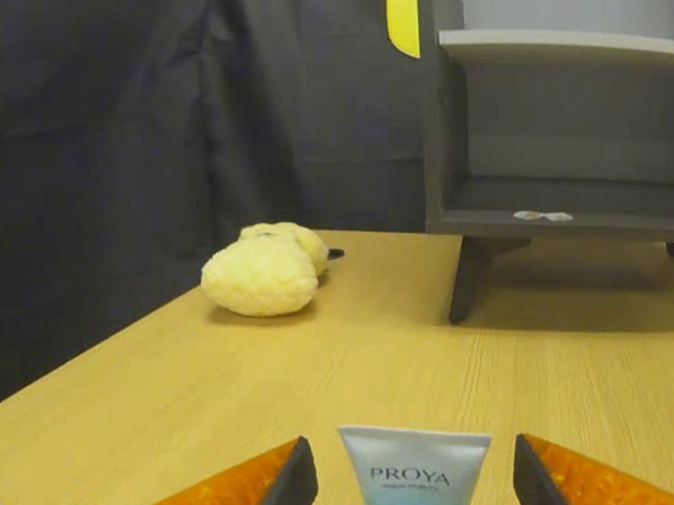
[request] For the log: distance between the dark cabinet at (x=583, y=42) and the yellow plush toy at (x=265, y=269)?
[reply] 43.5 centimetres
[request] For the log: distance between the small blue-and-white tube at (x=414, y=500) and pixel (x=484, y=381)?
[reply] 24.7 centimetres
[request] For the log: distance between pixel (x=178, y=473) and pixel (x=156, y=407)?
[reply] 9.5 centimetres
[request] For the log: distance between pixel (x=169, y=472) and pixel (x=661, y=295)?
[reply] 61.8 centimetres
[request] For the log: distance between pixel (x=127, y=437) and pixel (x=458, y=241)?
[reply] 62.7 centimetres
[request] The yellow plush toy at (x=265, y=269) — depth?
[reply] 50.3 centimetres
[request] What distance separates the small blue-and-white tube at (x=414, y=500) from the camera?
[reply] 13.0 centimetres
